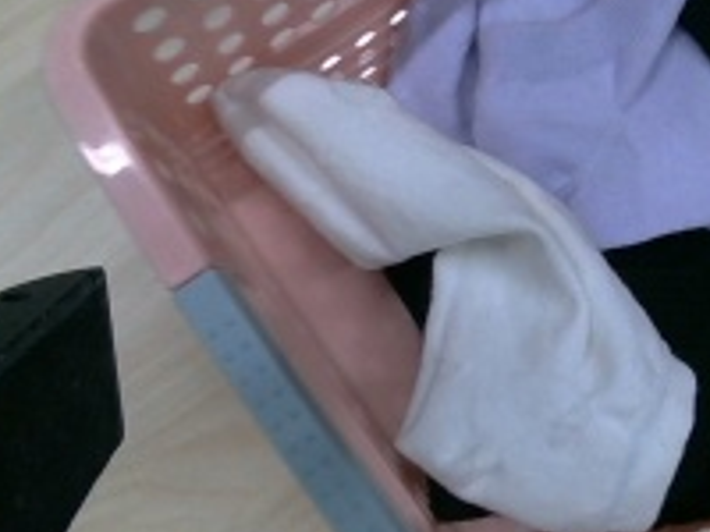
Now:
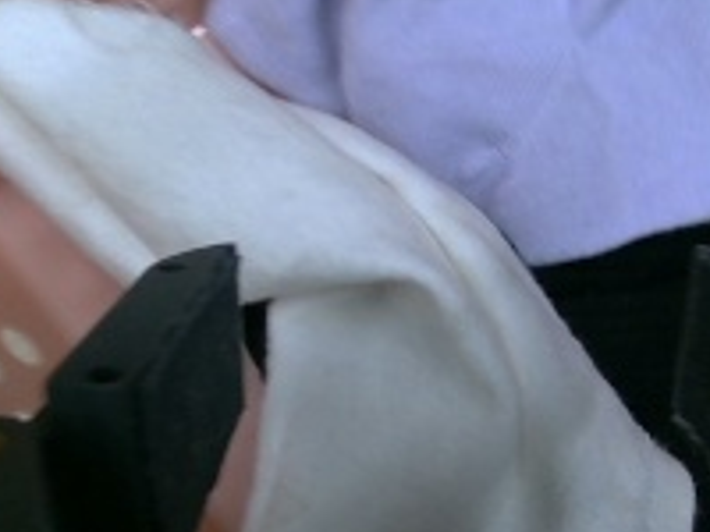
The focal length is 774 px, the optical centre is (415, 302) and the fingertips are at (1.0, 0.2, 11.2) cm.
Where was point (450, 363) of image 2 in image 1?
[548, 284]
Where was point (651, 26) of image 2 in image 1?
[666, 105]
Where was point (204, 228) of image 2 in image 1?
[407, 202]
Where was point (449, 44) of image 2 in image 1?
[541, 111]
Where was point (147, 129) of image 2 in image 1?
[369, 150]
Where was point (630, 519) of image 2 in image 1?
[657, 384]
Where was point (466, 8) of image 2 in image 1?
[551, 90]
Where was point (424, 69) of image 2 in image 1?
[526, 125]
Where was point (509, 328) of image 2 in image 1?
[584, 265]
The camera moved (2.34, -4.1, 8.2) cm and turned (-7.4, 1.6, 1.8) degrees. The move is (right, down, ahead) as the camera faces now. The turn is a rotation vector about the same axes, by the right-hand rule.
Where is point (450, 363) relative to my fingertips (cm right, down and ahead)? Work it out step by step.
Same point in image 1: (548, 284)
Lens distortion: small
Without the rotation = (548, 284) rotated by (7.4, -1.6, -1.8) degrees = (525, 180)
Shift in y = 180 - 363 = -183 px
Pixels from centre = 180 - 302 = -122 px
Depth = (focal length * move down - pixels from centre * move ahead) / shift = (774 * (-4.1) - (-122) * 8.2) / (-183) = (-3173.4 - (-1000.4)) / (-183) = -2173 / (-183) = 11.9 cm
Right of the camera = (x - centre x) * depth / focal length = (450 - 415) * 11.9 / 774 = 0.5 cm
Down from the camera = (y - centre y) * depth / focal length = (363 - 302) * 11.9 / 774 = 0.9 cm
From the fingertips = (right, down, depth) - fingertips = (0.5, 0.9, 11.9) - (1.0, 0.2, 11.2) = (-0.5, 0.7, 0.7) cm
Would the fingertips close on that exact spot? yes
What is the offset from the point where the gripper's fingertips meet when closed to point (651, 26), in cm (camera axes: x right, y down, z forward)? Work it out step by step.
Same point in image 1: (666, 105)
Lens distortion: small
Without the rotation = (666, 105) rotated by (7.4, -1.6, -1.8) degrees = (644, -11)
Shift in y = -11 - 26 = -37 px
Pixels from centre = -11 - 302 = -313 px
Depth = (focal length * move down - pixels from centre * move ahead) / shift = (774 * (-4.1) - (-313) * 8.2) / (-37) = (-3173.4 - (-2566.6)) / (-37) = -606.8 / (-37) = 16.4 cm
Right of the camera = (x - centre x) * depth / focal length = (651 - 415) * 16.4 / 774 = 5.0 cm
Down from the camera = (y - centre y) * depth / focal length = (26 - 302) * 16.4 / 774 = -5.8 cm
From the fingertips = (right, down, depth) - fingertips = (5.0, -5.8, 16.4) - (1.0, 0.2, 11.2) = (4.0, -6.0, 5.2) cm
Would the fingertips close on that exact spot? no
